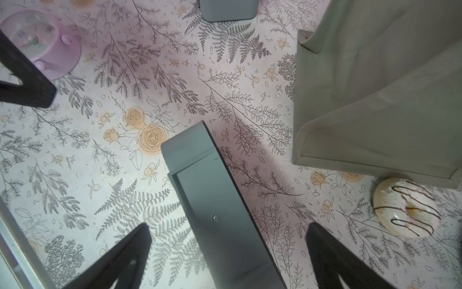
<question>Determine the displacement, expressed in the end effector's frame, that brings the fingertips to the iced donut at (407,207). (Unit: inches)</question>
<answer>Right: 9.4 inches, down: 3.3 inches and forward: 3.8 inches.</answer>
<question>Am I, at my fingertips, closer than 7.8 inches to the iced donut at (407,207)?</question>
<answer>Nope.</answer>
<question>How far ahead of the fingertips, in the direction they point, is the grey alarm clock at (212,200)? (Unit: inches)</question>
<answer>1.0 inches.</answer>
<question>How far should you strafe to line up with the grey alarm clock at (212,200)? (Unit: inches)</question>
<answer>Left: 0.5 inches.</answer>
